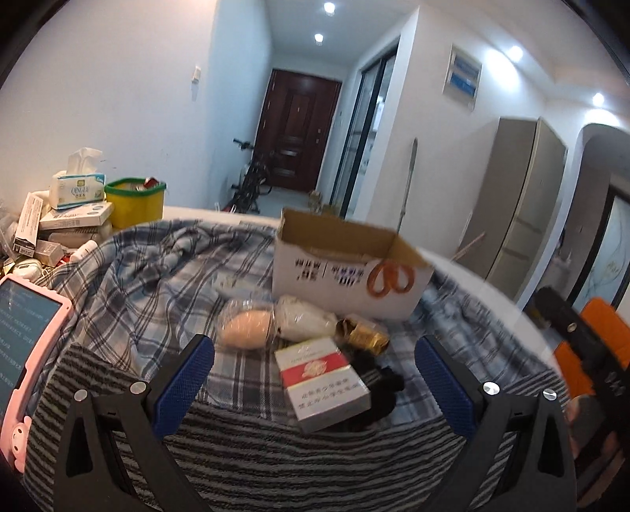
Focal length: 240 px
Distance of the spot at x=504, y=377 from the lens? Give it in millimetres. around 247 mm
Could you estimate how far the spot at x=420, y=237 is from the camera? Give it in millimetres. around 1795 mm
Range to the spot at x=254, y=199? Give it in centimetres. around 256.4 cm
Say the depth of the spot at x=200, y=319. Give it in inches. around 10.0 in
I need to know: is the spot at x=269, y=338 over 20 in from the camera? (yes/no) no
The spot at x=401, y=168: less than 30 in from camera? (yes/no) no
